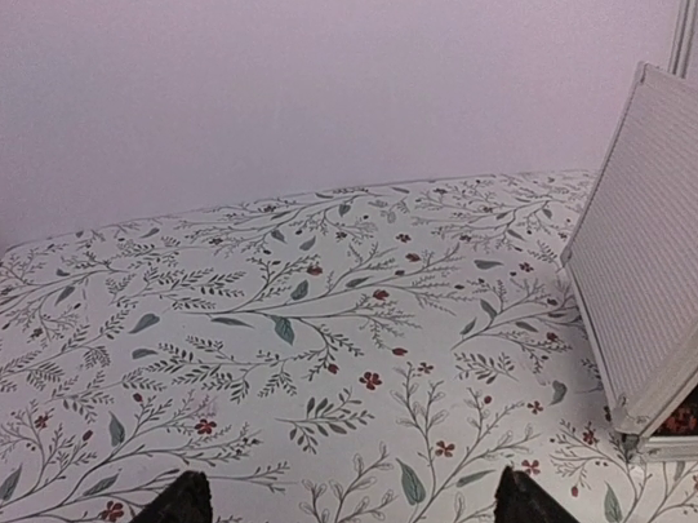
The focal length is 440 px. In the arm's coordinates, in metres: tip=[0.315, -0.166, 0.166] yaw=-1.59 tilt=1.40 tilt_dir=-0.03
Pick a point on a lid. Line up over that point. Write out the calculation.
Lid: pixel (667, 253)
Going straight down, the gripper lands: below the image
Gap right in the image: about 0.201 m
Gap up in the image: about 0.150 m
Image right, in the arm's axes = (cos(yaw), sin(yaw)) = (cos(-1.59), sin(-1.59)) = (-0.019, -1.000)
Image up, in the arm's axes = (-sin(yaw), cos(yaw)) = (1.000, -0.019)
Move = gap right * image right + gap up * image up = 0.201 * (-0.019, -1.000) + 0.150 * (1.000, -0.019) = (0.146, -0.204) m
New position = tip + move = (0.315, -0.166) + (0.146, -0.204) = (0.461, -0.370) m
Distance to move = sqrt(0.146^2 + (-0.204)^2) = 0.251 m
Already lined up (within 0.02 m)? 0.251 >= 0.02, so no
